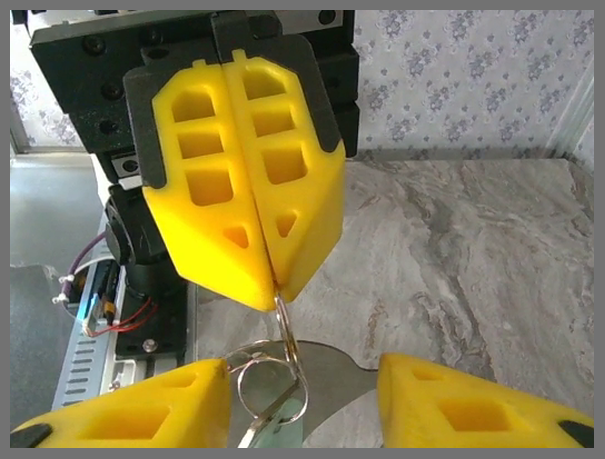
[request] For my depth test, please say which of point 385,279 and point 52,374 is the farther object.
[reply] point 385,279
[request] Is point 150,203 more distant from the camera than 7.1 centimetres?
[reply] Yes
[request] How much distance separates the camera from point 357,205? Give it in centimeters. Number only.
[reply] 67.4
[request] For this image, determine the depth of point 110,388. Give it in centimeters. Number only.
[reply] 42.1
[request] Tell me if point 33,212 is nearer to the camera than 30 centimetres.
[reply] No
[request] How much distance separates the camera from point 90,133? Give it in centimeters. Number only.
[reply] 14.3
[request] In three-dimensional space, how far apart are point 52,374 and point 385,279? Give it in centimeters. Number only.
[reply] 38.5
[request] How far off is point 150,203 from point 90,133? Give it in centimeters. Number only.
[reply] 6.0
